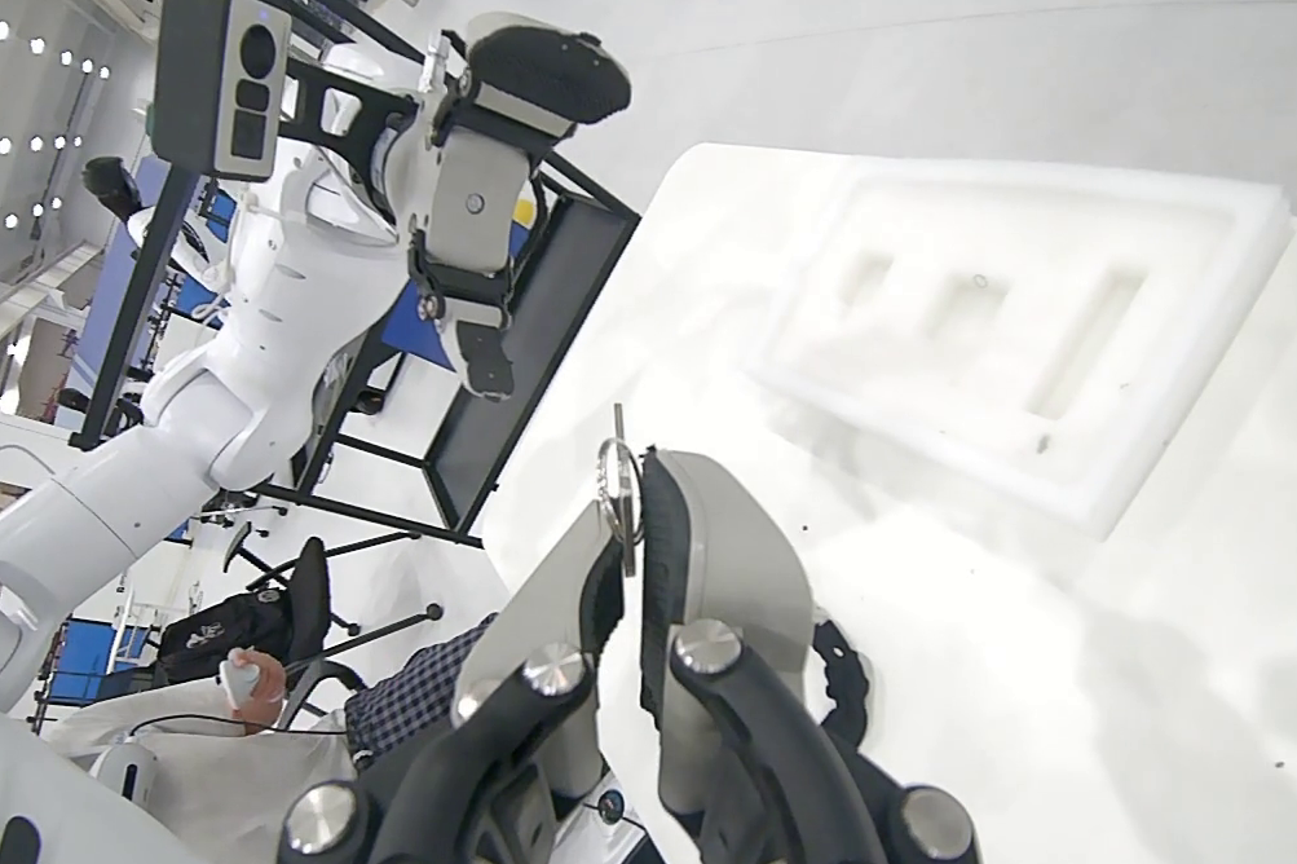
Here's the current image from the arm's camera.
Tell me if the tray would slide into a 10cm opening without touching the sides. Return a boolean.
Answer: false
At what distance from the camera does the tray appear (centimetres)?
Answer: 40.9
